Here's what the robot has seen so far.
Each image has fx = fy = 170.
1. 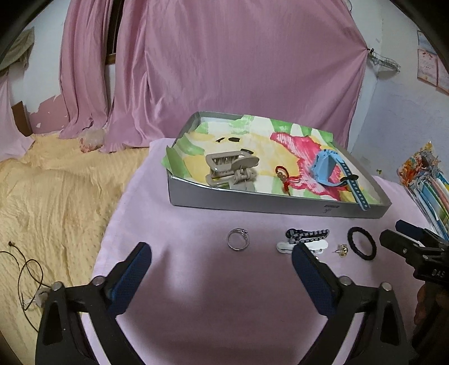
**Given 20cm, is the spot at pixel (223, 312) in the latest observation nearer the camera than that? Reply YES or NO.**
YES

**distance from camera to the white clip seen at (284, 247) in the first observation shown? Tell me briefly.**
Depth: 15.4cm.

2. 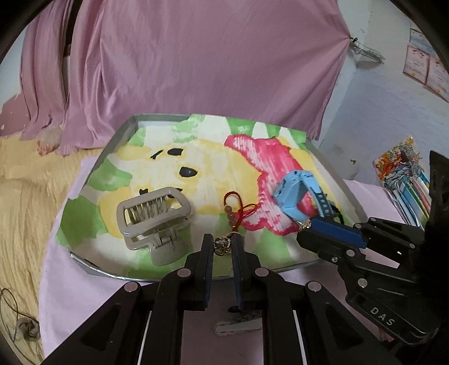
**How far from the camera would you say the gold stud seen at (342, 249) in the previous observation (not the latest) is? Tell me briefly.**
Somewhere near 14.9cm.

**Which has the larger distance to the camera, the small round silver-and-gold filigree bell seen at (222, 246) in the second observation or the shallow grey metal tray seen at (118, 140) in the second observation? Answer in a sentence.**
It would be the shallow grey metal tray.

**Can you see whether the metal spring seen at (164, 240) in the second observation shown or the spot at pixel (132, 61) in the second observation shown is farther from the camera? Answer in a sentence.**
The spot at pixel (132, 61) in the second observation shown, it's more distant.

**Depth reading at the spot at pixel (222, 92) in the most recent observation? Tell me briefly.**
77.9cm.

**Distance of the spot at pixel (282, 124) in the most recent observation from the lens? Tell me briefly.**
Approximately 95.5cm.

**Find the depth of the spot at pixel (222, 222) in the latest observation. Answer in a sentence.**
I'd estimate 17.3cm.

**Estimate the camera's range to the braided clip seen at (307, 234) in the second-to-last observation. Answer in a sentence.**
It's roughly 15.7cm from the lens.

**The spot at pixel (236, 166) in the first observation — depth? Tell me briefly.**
Roughly 17.7cm from the viewpoint.

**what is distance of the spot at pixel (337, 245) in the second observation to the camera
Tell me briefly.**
10.3cm, roughly.

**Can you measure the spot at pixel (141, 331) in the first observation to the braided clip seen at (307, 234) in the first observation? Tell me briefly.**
Roughly 17.0cm in a straight line.

